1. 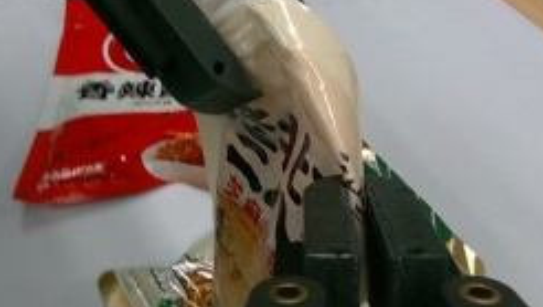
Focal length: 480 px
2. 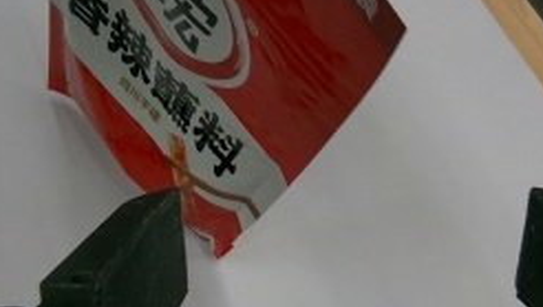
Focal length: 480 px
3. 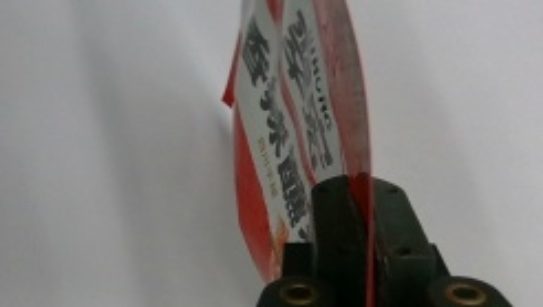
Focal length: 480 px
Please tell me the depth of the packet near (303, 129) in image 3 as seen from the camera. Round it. 14 centimetres.
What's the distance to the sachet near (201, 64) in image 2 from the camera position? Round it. Looks like 19 centimetres.
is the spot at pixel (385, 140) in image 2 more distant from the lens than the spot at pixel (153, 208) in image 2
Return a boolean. True
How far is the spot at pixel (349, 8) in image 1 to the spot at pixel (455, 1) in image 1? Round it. Approximately 11 centimetres.
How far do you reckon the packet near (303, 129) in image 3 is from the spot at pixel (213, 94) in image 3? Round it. The distance is about 19 centimetres.
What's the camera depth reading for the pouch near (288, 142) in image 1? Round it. 10 centimetres, roughly.
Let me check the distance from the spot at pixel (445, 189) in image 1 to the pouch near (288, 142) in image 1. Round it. Somewhere around 24 centimetres.
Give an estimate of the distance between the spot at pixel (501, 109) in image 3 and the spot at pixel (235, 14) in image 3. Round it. About 21 centimetres apart.
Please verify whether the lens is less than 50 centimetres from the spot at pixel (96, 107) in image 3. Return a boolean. True
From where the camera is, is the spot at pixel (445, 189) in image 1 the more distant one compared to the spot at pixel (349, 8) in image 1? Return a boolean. False
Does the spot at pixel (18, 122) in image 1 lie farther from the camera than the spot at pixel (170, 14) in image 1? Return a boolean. True
